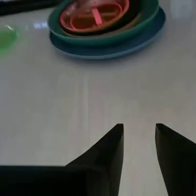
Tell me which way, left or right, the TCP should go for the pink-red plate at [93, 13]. left
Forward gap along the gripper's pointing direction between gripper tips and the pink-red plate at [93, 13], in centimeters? 34.1
